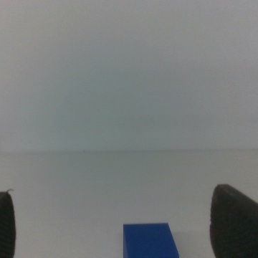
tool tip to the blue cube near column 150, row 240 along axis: 0.174 m
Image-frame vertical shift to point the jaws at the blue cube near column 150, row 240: down
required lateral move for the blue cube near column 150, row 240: right
